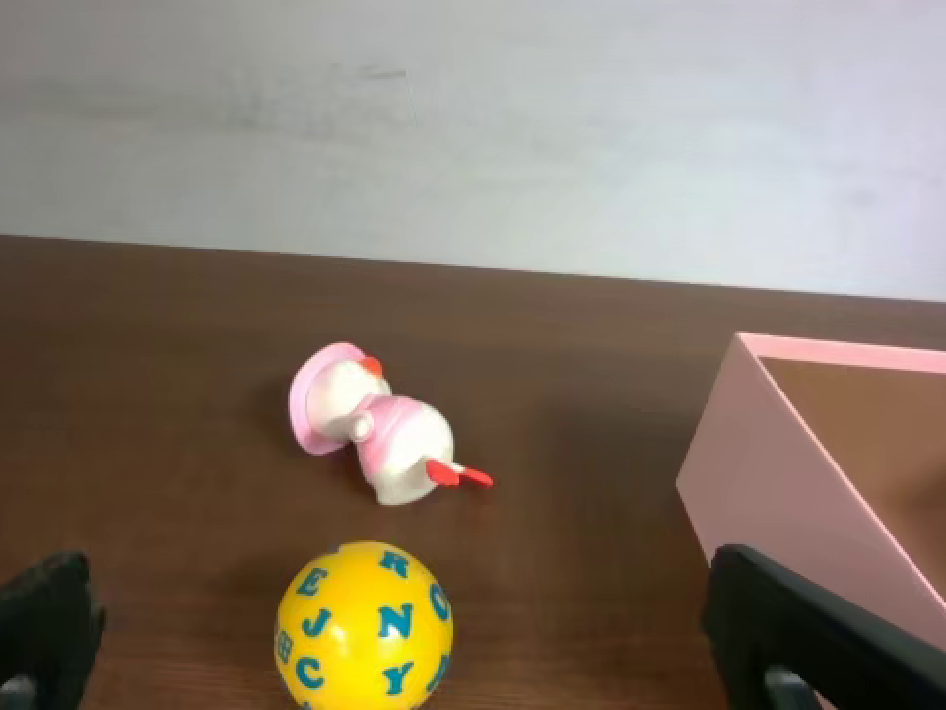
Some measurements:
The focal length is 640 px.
Say whether the arm needs to shift left or right to align with the yellow ball. Answer in a sentence.

Measured against the claw, the yellow ball lies left.

Ignoring left-right and up-down, how far ahead of the fingers along the gripper's pointing direction is the pink toy? (in centimeters) A rough figure will do. Answer in a sentence.

Along the tool axis, the pink toy sits beyond the tool tip by 23 cm.

Approach-axis distance from fingertips to the yellow ball, please. (in centimeters) A rough figure will do. Answer in a sentence.

Measured along the approach axis, the fingertips are short of the yellow ball by 9 cm.

What's the end-effector-frame vertical offset between the gripper's line and the yellow ball? (in centimeters) A rough figure will do. Answer in a sentence.

The end-effector-frame vertical offset from the gripper line to the yellow ball comes out to 11 cm down.

From the jaws, how far left or right is the pink toy? (in centimeters) A rough figure will do. Answer in a sentence.

Relative to the jaws, the side-to-side position of the pink toy is 3 cm left.

